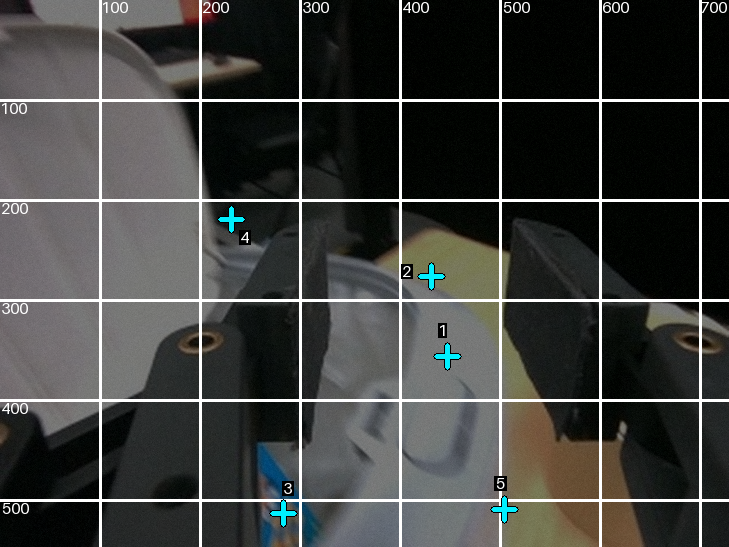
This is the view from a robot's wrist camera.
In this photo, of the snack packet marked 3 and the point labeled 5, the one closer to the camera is the snack packet marked 3.
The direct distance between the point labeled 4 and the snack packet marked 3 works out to 208.0 centimeters.
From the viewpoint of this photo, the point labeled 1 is 19.4 centimeters away.
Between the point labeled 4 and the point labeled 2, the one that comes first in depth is the point labeled 2.
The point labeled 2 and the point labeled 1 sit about 49.9 centimeters from each other.
